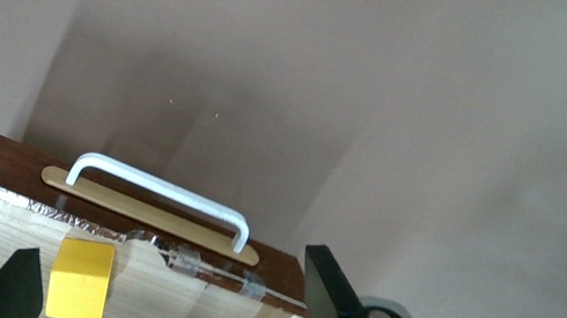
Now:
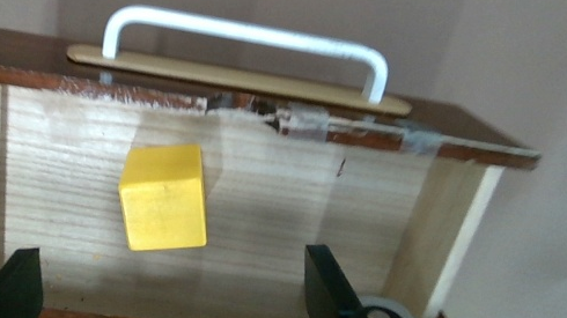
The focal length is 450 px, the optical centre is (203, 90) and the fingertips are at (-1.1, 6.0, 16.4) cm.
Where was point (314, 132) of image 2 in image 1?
[188, 270]
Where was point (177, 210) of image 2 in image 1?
[87, 295]
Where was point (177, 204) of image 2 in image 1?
[88, 291]
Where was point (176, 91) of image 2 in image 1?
[108, 227]
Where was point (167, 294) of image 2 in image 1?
out of view
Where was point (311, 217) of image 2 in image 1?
[180, 312]
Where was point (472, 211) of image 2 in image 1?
out of view
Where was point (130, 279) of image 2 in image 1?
out of view
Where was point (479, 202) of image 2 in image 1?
out of view
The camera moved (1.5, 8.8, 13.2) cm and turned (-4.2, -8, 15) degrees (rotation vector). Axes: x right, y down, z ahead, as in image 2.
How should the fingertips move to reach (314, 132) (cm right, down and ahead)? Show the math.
Match in image 1: (188, 270)
Lens distortion: small
With the camera's turn undone = (188, 270) rotated by (4.2, 8, -15) degrees = (292, 225)
Shift in y = 225 − 132 = 93 px
Pixels from centre = 225 − 90 = 135 px
Depth = (focal length × move down − pixels from centre × move ahead) ÷ shift = (450 × 8.8 − 135 × 13.2) ÷ 93 = (3960 − 1782) ÷ 93 = 2178 ÷ 93 = 23.4 cm
Right of the camera = (x − centre x) × depth ÷ focal length = (314 − 203) × 23.4 ÷ 450 = 5.8 cm
Down from the camera = (y − centre y) × depth ÷ focal length = (132 − 90) × 23.4 ÷ 450 = 2.2 cm
Offset = (right, down, depth) − fingertips = (5.8, 2.2, 23.4) − (-1.1, 6.0, 16.4) = (6.9, -3.8, 7.0) cm
Between the fingers? no
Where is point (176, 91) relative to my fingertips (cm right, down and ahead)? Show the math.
Match in image 1: (108, 227)
Lens distortion: small
With the camera's turn undone = (108, 227) rotated by (4.2, 8, -15) degrees = (206, 201)
Shift in y = 201 − 91 = 110 px
Pixels from centre = 201 − 90 = 111 px
Depth = (focal length × move down − pixels from centre × move ahead) ÷ shift = (450 × 8.8 − 111 × 13.2) ÷ 110 = (3960 − 1465.2) ÷ 110 = 2494.8 ÷ 110 = 22.7 cm
Right of the camera = (x − centre x) × depth ÷ focal length = (176 − 203) × 22.7 ÷ 450 = -1.4 cm
Down from the camera = (y − centre y) × depth ÷ focal length = (91 − 90) × 22.7 ÷ 450 = 0.1 cm
Offset = (right, down, depth) − fingertips = (-1.4, 0.1, 22.7) − (-1.1, 6.0, 16.4) = (-0.3, -5.9, 6.3) cm
Between the fingers? no
